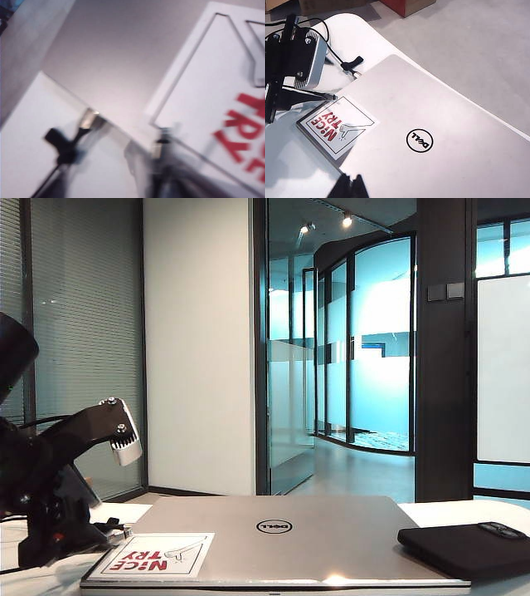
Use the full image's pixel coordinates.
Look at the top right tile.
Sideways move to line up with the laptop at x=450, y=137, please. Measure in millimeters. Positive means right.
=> +108
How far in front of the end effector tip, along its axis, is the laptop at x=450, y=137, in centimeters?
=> 27.2
